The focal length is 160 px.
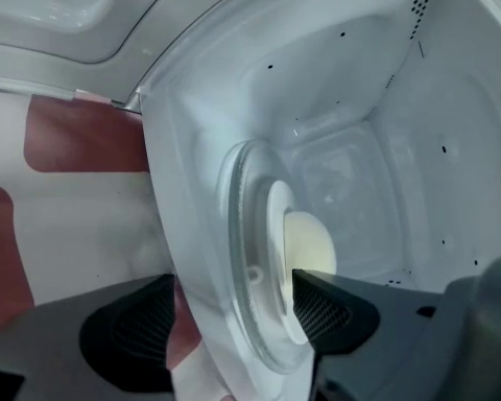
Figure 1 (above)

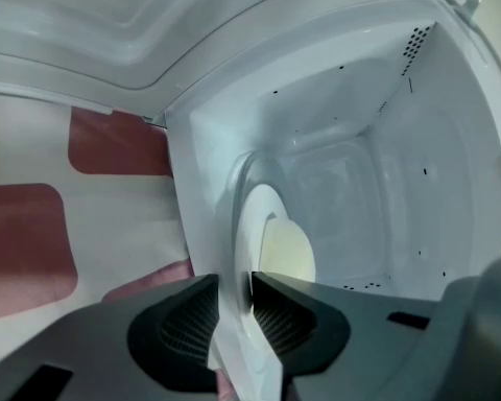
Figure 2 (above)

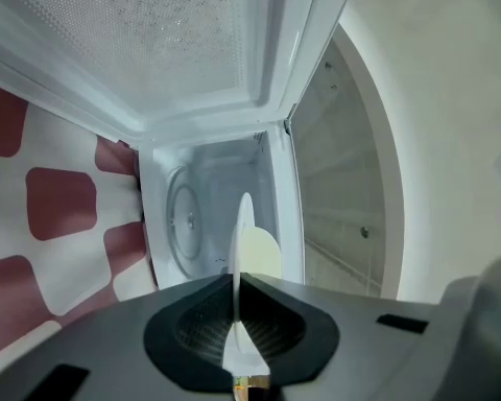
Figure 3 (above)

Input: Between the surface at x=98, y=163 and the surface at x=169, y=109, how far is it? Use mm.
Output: 117 mm.
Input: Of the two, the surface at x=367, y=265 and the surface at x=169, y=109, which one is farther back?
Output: The surface at x=367, y=265.
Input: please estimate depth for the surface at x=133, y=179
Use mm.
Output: 220 mm.
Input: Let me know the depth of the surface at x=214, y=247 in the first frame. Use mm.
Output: 77 mm.
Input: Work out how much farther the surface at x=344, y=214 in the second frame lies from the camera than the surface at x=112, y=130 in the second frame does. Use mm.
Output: 216 mm.
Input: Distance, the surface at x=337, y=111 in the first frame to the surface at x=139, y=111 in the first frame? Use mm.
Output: 262 mm.
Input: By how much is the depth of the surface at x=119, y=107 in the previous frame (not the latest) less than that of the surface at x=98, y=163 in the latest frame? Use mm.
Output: 68 mm.
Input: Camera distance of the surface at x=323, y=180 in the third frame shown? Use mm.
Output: 4754 mm.
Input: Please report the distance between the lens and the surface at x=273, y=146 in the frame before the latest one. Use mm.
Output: 259 mm.
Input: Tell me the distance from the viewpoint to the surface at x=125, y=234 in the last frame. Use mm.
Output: 191 mm.
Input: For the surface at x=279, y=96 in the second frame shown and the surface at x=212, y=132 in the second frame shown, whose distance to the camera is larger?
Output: The surface at x=279, y=96 in the second frame shown.
